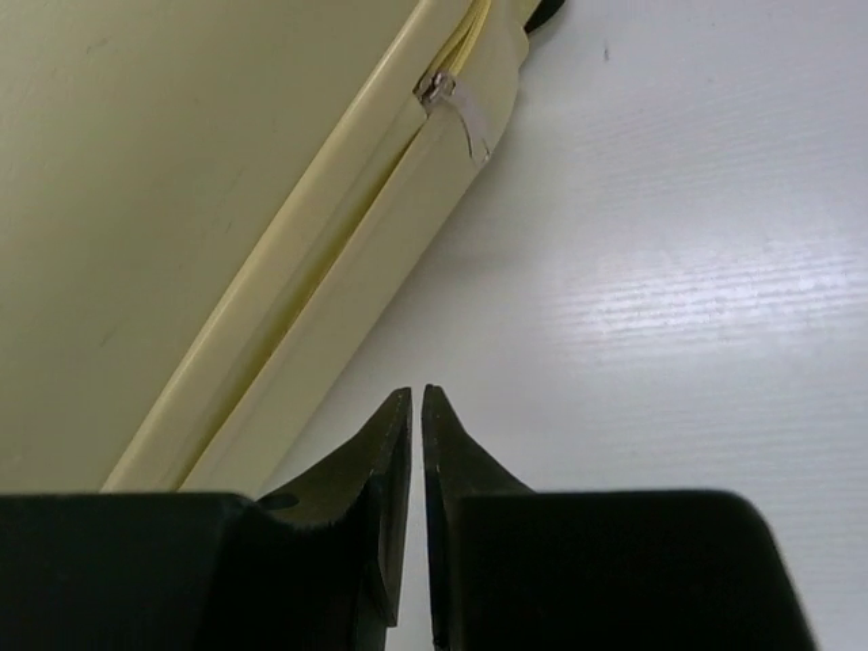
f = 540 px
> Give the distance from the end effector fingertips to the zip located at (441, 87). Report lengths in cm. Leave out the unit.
11.2
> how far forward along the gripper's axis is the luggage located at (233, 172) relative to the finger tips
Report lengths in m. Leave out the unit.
0.057
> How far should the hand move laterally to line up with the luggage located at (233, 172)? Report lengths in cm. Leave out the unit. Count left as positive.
5.5
